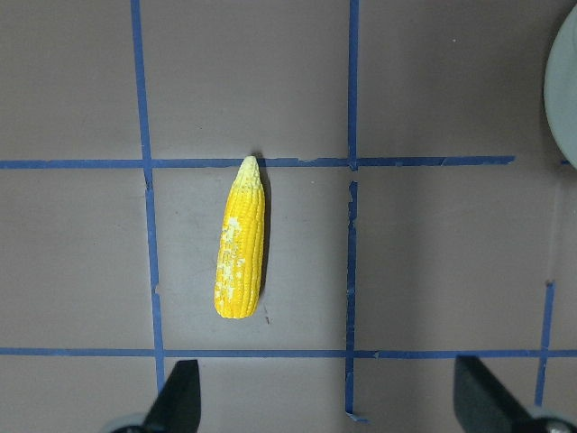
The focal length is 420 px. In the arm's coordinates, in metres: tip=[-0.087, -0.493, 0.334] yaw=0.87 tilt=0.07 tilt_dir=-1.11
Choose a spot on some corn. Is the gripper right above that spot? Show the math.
Corn: at (239, 263)
Where the gripper would land: (309, 218)
Gap right in the picture ≈ -0.079 m
Gap up in the picture ≈ -0.046 m
Picture right, in the arm's axes = (cos(yaw), sin(yaw)) = (cos(0.87), sin(0.87)) = (0.645, 0.764)
Picture up, in the arm's axes = (-sin(yaw), cos(yaw)) = (-0.764, 0.645)
Move = gap right × picture right + gap up × picture up = -0.079 × (0.645, 0.764) + (-0.046) × (-0.764, 0.645) = (-0.016, -0.090) m
New position = tip + move = (-0.087, -0.493) + (-0.016, -0.090) = (-0.103, -0.583) m
Distance to move = √((-0.016)² + (-0.090)²) = 0.091 m
Lined up (within 0.02 m)? 0.091 ≥ 0.02, so no
